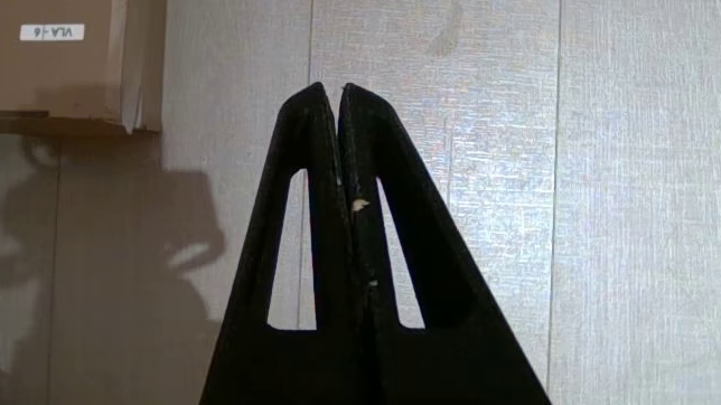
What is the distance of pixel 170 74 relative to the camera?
0.549m

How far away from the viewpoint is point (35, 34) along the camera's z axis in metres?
0.393

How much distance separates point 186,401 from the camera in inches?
22.72

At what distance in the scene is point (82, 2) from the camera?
396 millimetres

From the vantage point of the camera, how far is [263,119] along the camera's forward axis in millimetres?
557

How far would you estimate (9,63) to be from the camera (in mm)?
393
